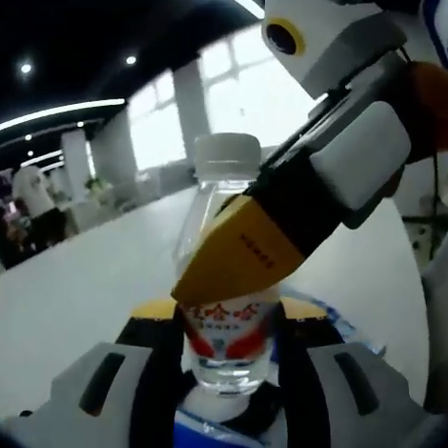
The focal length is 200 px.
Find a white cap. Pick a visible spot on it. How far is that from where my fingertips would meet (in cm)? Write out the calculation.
Where the fingertips would meet: pixel (223, 292), depth ≈ 12.4 cm
White cap: pixel (222, 154), depth ≈ 9.1 cm
Forward = object depth - fingertip depth = 9.1 - 12.4 = -3.3 cm
Right of the fingertips ≈ 0.0 cm
Down from the fingertips ≈ -7.8 cm
Total distance = √(forward² + right² + down²) = √((-3.3)² + 0.0² + (-7.8)²) = 8.5 cm
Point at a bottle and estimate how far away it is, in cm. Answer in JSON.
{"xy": [229, 333], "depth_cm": 8.4}
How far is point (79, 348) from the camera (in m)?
0.192
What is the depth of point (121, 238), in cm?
63.0
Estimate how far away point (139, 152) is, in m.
3.992
